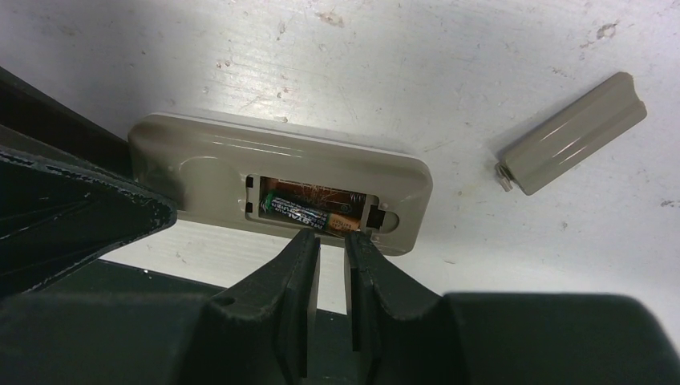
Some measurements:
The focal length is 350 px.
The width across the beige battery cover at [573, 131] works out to 1 inch.
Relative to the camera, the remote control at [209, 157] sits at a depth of 6 inches.
